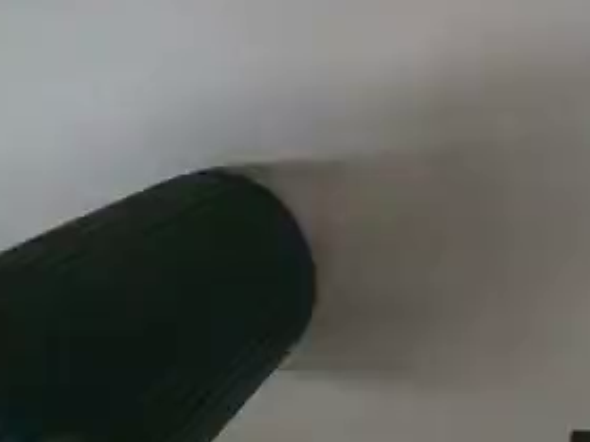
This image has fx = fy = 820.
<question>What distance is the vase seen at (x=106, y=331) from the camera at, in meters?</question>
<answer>About 0.248 meters.</answer>
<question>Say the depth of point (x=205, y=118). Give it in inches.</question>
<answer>About 14.4 inches from the camera.</answer>
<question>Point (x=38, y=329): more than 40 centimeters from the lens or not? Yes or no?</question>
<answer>no</answer>
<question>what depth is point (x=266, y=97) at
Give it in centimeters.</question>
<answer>Maybe 35.1 centimeters.</answer>
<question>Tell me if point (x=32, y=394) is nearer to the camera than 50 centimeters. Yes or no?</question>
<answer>yes</answer>
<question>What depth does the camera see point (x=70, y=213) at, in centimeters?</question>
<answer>Point (x=70, y=213) sits about 40.5 centimeters away.</answer>
